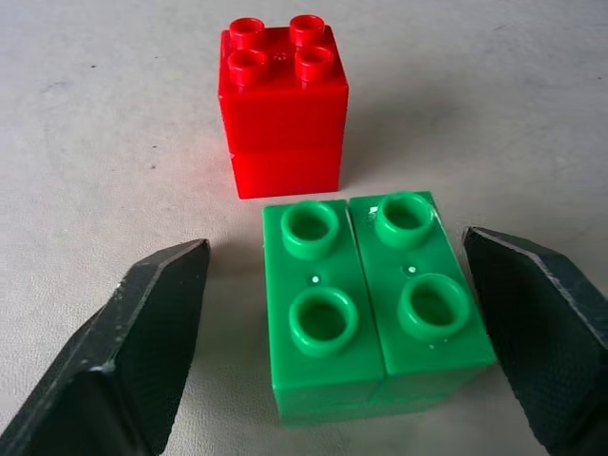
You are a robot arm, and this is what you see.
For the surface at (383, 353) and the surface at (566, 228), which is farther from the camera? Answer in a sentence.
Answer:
Looking at the surface at (383, 353) and the surface at (566, 228), the one further back is the surface at (566, 228).
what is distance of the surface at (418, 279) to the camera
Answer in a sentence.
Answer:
In camera coordinates, the surface at (418, 279) has a depth of 67 mm.
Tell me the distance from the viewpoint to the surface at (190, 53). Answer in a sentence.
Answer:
From the lens, the surface at (190, 53) is about 162 mm away.
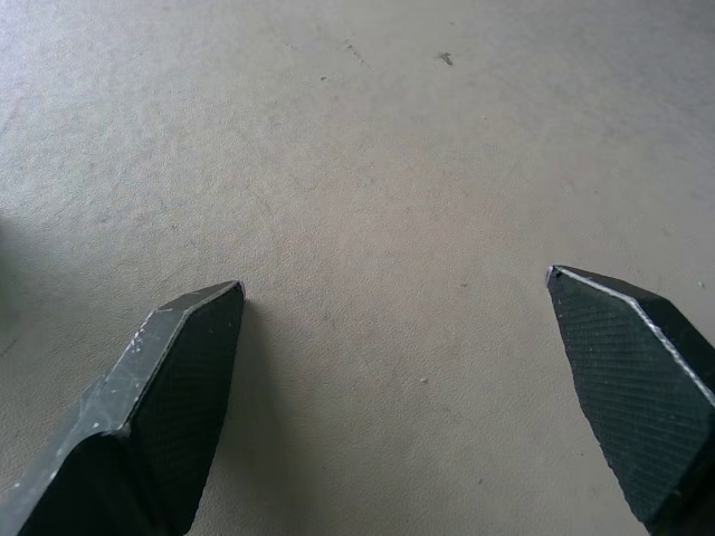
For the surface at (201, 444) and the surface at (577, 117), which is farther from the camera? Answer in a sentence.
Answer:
Looking at the surface at (201, 444) and the surface at (577, 117), the one further back is the surface at (577, 117).
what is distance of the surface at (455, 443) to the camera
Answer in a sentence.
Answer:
In camera coordinates, the surface at (455, 443) has a depth of 93 mm.
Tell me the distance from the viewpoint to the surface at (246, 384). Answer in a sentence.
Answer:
From the lens, the surface at (246, 384) is about 94 mm away.
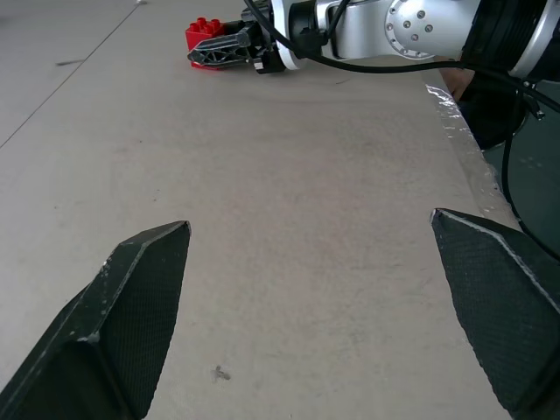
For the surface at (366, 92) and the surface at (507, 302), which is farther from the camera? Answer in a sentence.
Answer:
Looking at the surface at (366, 92) and the surface at (507, 302), the one further back is the surface at (366, 92).
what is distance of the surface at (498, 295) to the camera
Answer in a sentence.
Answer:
In camera coordinates, the surface at (498, 295) has a depth of 70 mm.
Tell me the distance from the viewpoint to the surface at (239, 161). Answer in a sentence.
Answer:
From the lens, the surface at (239, 161) is about 273 mm away.
